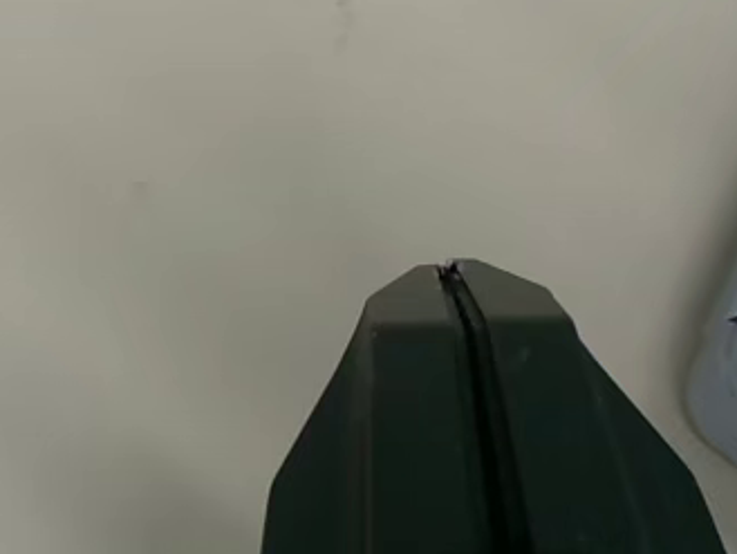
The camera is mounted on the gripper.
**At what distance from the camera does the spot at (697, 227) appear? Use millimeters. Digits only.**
190

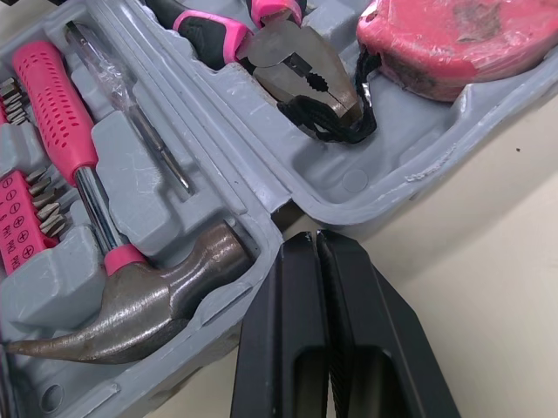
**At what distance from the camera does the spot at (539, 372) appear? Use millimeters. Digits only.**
78

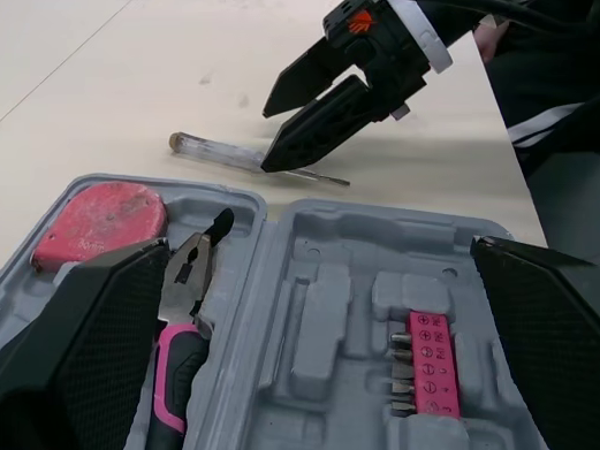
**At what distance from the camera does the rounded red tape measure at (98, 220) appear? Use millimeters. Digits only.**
241

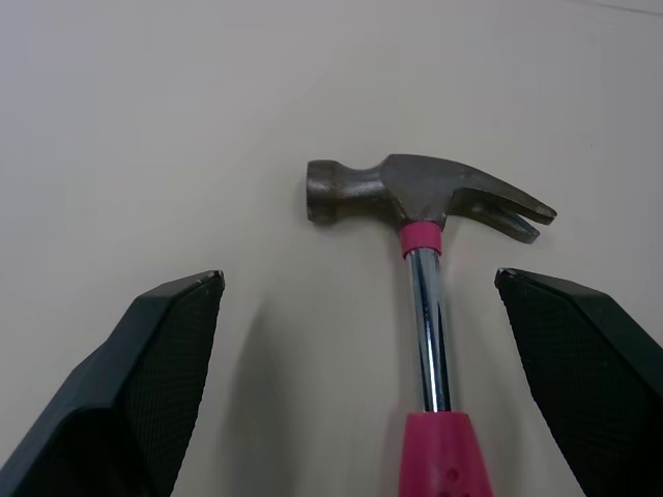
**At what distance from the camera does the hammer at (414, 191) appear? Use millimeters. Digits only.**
131

